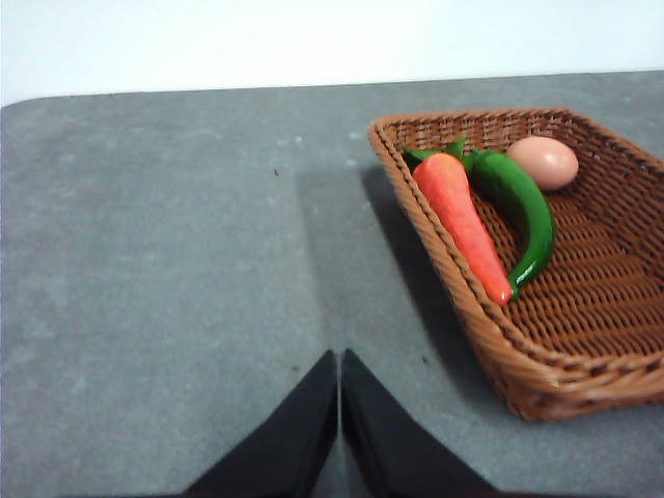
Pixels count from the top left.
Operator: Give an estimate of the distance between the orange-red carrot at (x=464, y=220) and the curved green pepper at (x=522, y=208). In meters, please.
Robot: Roughly 0.058 meters in a straight line.
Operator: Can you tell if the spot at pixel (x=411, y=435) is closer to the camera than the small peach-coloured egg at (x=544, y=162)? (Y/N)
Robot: Y
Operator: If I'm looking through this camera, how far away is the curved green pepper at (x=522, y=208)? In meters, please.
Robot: It's 0.345 meters away.
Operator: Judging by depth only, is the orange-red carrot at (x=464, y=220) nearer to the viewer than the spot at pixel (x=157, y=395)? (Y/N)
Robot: N
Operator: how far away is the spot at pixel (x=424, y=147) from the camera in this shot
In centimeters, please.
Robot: 42.5 centimeters from the camera.
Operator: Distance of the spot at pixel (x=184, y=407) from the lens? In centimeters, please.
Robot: Roughly 24.7 centimeters.
